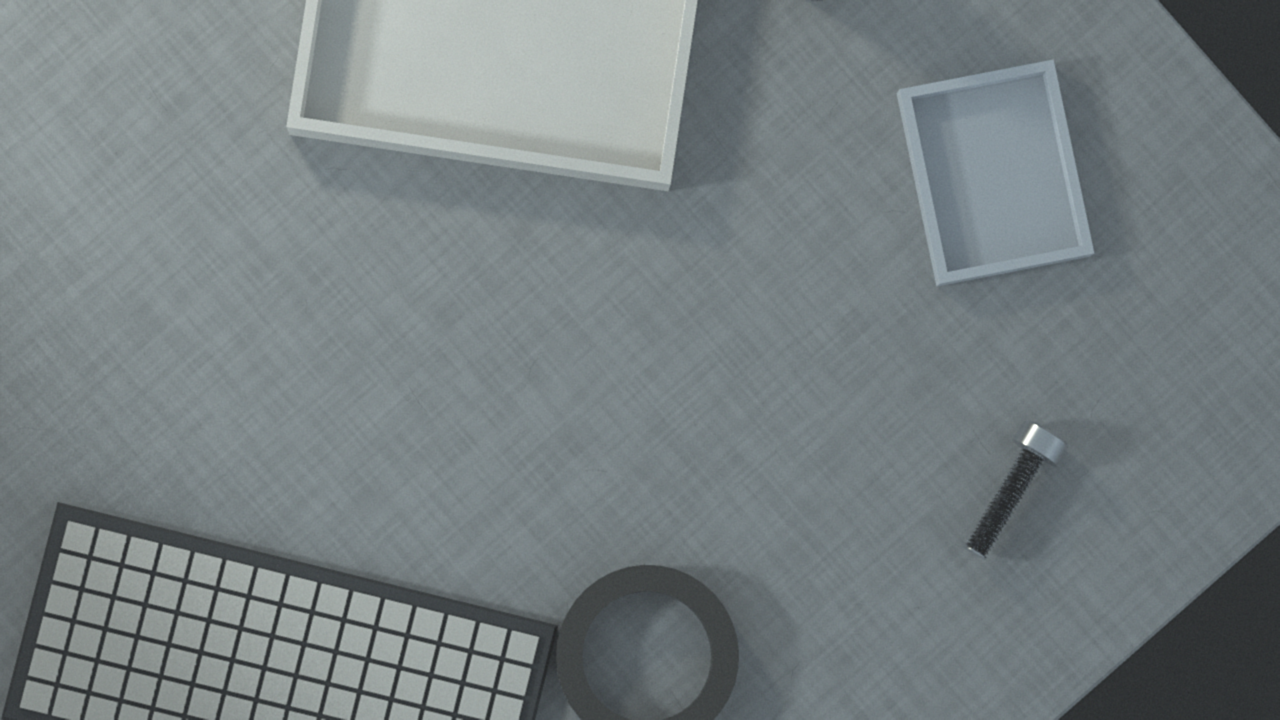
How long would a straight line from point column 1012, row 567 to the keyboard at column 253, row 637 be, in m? roughly 0.45 meters
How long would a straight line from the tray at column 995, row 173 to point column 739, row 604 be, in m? roughly 0.30 meters
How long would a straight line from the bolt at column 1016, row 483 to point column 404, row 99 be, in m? roughly 0.43 meters
